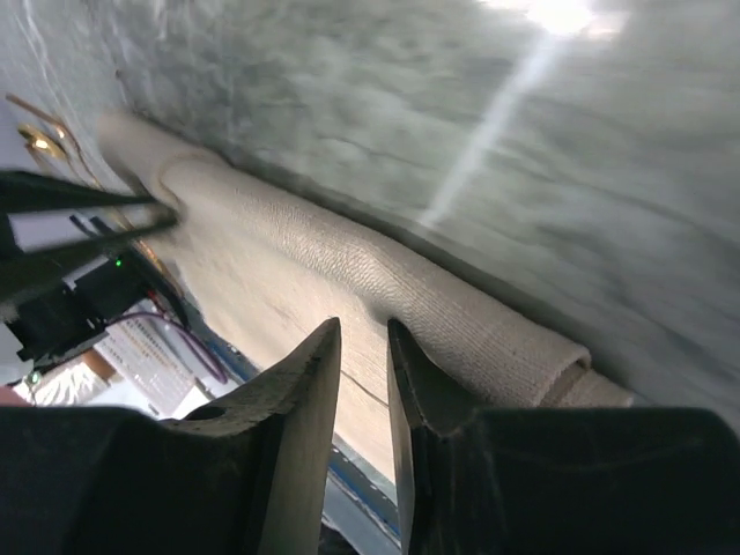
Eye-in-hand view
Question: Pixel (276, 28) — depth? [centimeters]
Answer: ~10.7 centimeters

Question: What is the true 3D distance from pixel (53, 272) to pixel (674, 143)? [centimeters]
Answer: ~22.7 centimeters

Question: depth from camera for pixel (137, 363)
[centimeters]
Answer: ~100.0 centimeters

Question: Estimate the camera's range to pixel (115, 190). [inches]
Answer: ~15.0 inches

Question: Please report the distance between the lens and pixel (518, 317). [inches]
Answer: ~4.0 inches

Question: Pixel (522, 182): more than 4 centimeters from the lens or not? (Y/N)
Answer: Y

